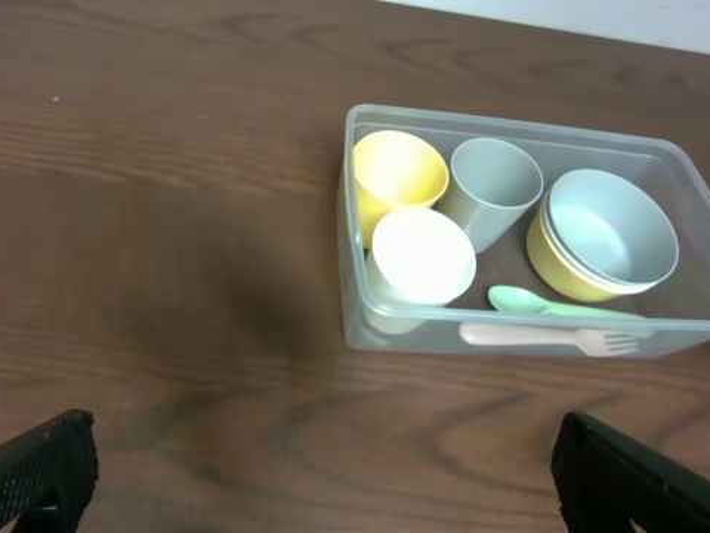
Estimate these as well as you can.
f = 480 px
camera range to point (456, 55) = 63.0 centimetres
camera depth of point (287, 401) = 35.6 centimetres
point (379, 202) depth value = 36.0 centimetres
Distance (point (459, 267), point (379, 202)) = 7.5 centimetres
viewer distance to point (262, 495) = 32.0 centimetres
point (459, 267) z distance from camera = 34.6 centimetres
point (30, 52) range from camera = 46.9 centimetres
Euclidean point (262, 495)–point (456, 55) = 56.0 centimetres
